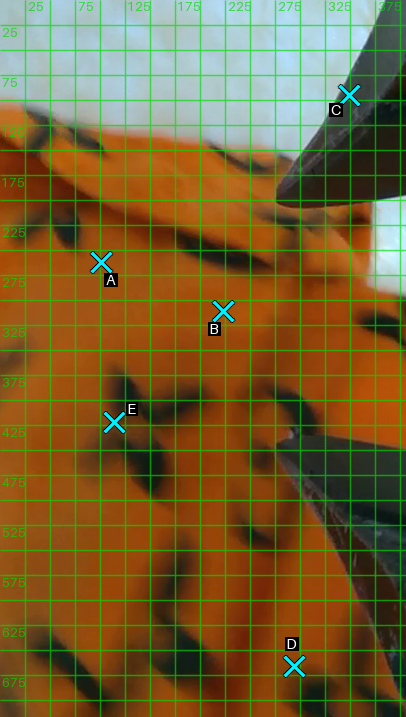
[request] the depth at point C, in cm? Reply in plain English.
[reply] About 9.3 centimetres from the camera.
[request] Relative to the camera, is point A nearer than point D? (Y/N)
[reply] N
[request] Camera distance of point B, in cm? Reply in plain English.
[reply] Looks like 24.8 centimetres.
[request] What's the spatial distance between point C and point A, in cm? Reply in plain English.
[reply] Straight line: 18.5 centimetres.
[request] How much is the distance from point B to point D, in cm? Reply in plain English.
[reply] roughly 13.4 centimetres
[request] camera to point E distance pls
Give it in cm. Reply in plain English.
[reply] Somewhere near 23.2 centimetres.
